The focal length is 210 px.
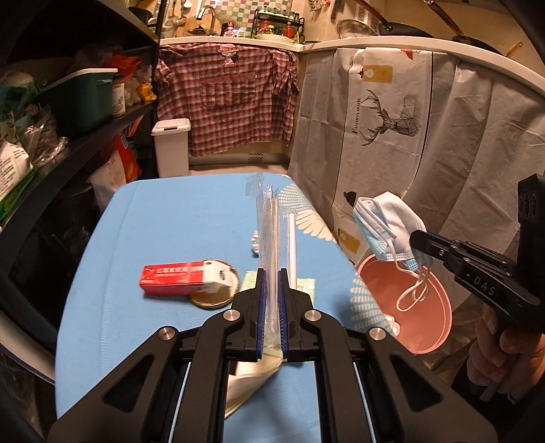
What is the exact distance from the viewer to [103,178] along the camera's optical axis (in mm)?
451

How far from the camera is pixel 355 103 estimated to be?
0.58 meters

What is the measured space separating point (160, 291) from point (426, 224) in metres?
0.58

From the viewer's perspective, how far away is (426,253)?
0.16 m

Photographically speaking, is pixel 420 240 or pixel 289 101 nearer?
pixel 420 240

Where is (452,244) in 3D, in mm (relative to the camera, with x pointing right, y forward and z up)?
(158, 132, -20)

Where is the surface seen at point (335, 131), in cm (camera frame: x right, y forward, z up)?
(24.5, 74.9, 35.7)

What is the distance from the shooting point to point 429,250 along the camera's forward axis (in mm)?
151

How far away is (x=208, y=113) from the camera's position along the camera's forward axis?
3.368ft

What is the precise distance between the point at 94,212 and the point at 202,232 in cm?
41.4

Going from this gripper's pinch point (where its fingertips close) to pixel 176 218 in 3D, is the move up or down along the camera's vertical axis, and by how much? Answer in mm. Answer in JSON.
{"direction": "up", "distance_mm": 40}

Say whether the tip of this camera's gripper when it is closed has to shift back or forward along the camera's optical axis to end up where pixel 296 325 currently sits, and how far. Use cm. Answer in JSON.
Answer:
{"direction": "back", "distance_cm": 5.8}

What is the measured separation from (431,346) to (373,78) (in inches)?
28.10

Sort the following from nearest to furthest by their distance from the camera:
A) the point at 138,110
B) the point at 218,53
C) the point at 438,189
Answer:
the point at 438,189
the point at 138,110
the point at 218,53

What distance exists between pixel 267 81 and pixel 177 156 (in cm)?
65.8

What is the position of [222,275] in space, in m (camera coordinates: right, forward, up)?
(-0.062, 0.249, -0.066)

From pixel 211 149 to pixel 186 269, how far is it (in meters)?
1.06

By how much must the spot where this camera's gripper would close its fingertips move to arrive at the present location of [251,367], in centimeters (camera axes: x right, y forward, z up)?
(-2.2, 4.3, -11.2)

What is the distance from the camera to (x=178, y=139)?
87.3 centimetres

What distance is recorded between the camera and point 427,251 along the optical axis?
153mm

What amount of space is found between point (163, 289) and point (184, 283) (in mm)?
34

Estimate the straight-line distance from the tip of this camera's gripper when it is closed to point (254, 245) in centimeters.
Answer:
19.8

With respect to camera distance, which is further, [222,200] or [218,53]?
[218,53]

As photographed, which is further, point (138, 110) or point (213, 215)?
point (138, 110)

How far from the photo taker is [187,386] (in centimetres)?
3.9

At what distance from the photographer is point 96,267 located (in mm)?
243

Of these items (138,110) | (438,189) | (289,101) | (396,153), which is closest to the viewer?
(438,189)
